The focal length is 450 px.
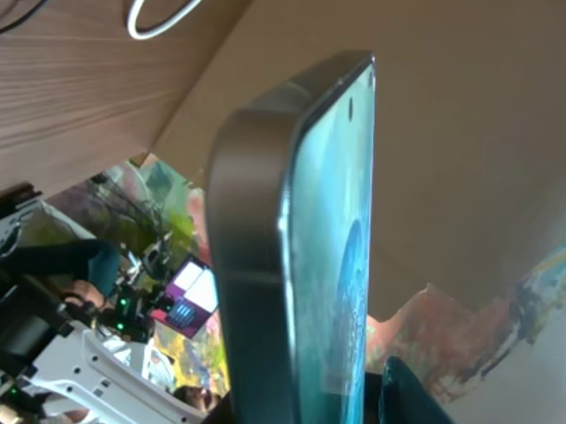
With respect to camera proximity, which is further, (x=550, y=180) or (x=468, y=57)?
(x=550, y=180)

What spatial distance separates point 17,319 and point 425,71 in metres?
0.729

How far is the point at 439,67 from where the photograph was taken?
0.807m

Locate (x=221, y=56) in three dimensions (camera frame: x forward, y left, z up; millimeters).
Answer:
(885, 116, 300)

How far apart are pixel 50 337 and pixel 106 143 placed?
1.149 ft

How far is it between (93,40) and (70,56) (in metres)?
0.032

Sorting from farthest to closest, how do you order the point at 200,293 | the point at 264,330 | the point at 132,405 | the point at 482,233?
the point at 200,293 > the point at 482,233 > the point at 132,405 > the point at 264,330

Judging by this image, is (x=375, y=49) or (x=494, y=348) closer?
(x=375, y=49)

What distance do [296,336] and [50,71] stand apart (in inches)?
19.35

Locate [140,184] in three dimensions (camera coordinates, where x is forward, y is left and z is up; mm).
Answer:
(2601, 781, 150)

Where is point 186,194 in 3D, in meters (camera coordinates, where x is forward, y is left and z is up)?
(2.603, 0.533, 0.097)

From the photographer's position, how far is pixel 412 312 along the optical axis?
301.3 centimetres

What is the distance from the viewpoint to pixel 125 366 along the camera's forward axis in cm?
47.9

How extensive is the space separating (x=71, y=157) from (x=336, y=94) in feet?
2.174

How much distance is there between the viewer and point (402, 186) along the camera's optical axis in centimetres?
91.8

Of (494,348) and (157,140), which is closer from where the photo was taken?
(157,140)

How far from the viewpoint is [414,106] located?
84.5 cm

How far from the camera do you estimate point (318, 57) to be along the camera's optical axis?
2.786 feet

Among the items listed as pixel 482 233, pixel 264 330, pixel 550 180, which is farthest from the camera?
pixel 482 233

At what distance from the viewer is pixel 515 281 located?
968 millimetres

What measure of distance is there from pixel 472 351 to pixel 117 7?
3.205 meters

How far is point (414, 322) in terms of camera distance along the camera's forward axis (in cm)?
303.5

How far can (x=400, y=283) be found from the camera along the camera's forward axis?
3.346 feet
